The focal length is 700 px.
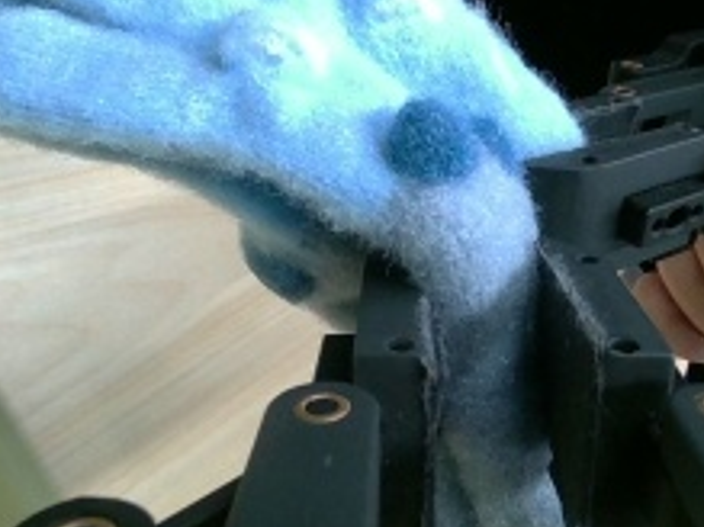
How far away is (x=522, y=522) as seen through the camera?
0.278 feet

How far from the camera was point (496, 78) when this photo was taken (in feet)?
0.393

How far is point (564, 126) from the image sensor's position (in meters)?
0.127

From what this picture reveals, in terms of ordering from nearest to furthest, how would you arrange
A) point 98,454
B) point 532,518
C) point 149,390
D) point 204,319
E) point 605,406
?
point 605,406 → point 532,518 → point 98,454 → point 149,390 → point 204,319

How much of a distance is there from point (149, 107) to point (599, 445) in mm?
73

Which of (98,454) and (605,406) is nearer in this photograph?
(605,406)

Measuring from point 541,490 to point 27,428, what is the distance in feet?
0.529

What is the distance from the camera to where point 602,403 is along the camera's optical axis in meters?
0.064

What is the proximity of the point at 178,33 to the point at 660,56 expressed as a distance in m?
0.132

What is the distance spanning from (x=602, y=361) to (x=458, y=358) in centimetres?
2.2

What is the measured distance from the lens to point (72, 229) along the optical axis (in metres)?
0.243

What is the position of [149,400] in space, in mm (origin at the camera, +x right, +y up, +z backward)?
(-63, -43, -229)

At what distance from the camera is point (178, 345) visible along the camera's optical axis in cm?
24.6

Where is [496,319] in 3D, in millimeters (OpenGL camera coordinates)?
(18, -7, -84)

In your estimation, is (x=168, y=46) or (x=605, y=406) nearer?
(x=605, y=406)

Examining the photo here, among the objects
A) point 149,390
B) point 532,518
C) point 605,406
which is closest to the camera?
point 605,406

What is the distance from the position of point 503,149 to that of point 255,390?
16.3cm

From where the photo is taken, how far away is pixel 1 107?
98 mm

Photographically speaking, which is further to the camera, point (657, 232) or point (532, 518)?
point (657, 232)

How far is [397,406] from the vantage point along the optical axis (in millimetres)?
69

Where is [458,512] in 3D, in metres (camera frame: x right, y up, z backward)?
(0.013, -0.031, -0.086)

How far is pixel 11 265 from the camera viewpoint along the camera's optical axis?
0.730ft

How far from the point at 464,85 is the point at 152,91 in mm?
51
